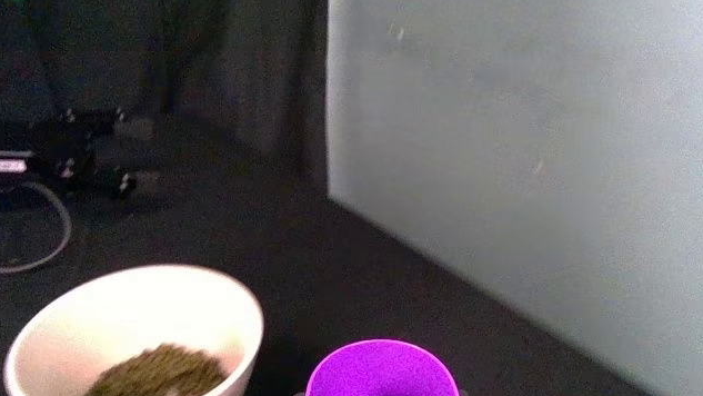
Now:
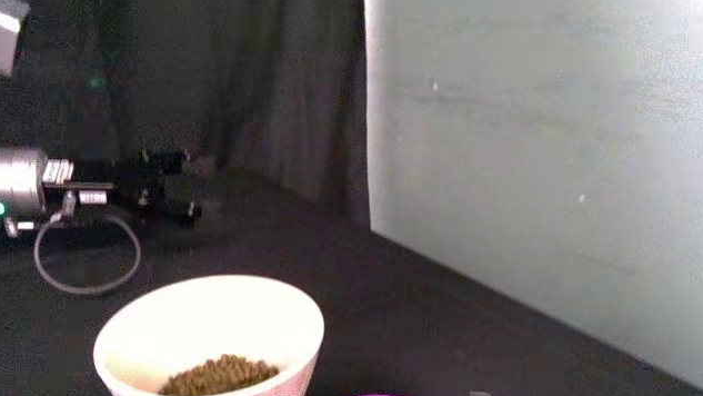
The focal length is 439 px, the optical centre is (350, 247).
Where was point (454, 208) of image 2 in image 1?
[413, 166]
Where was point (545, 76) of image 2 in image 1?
[514, 35]
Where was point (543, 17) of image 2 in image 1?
out of view
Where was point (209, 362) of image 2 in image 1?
[146, 352]
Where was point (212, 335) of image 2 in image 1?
[148, 327]
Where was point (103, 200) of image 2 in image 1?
[22, 169]
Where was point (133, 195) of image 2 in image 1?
[56, 165]
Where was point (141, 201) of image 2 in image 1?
[65, 174]
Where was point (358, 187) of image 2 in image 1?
[315, 138]
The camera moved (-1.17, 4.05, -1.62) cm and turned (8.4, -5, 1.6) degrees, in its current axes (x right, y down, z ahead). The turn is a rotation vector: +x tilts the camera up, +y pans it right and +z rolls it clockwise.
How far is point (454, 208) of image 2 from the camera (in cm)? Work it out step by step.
In image 1: (413, 166)
Lens distortion: small
Without the rotation = (413, 166) rotated by (-8.4, 5, -1.6) degrees = (450, 228)
Parallax in y = 228 - 208 = 20 px
Pixels from centre = 228 - 247 = -19 px
Depth = (focal length * move down - pixels from centre * move ahead) / parallax = (439 * 4.05 - (-19) * (-1.62)) / 20 = (1777.95 - 30.78) / 20 = 1747.17 / 20 = 87.4 cm
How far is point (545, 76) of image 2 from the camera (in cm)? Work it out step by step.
In image 1: (514, 35)
Lens distortion: small
Without the rotation = (514, 35) rotated by (-8.4, 5, -1.6) degrees = (543, 99)
Parallax in y = 99 - 76 = 23 px
Pixels from centre = 99 - 247 = -148 px
Depth = (focal length * move down - pixels from centre * move ahead) / parallax = (439 * 4.05 - (-148) * (-1.62)) / 23 = (1777.95 - 239.76) / 23 = 1538.19 / 23 = 66.9 cm
